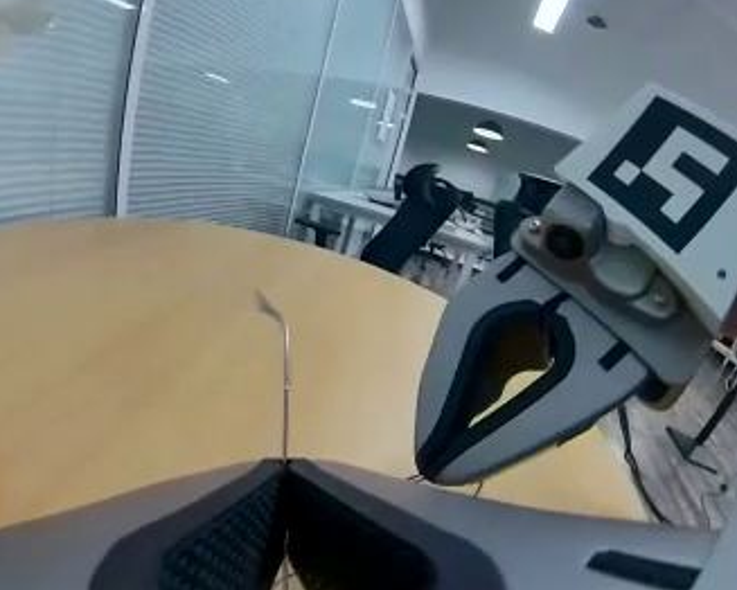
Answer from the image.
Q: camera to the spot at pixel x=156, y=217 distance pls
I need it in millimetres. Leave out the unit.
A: 841
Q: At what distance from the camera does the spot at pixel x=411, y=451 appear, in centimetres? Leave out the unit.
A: 27.8
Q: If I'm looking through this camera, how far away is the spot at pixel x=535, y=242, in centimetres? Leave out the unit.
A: 16.7
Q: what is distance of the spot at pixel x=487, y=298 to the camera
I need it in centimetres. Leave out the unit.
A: 17.7
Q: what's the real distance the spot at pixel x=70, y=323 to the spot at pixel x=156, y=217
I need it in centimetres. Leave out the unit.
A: 70.6
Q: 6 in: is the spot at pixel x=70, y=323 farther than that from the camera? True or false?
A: true
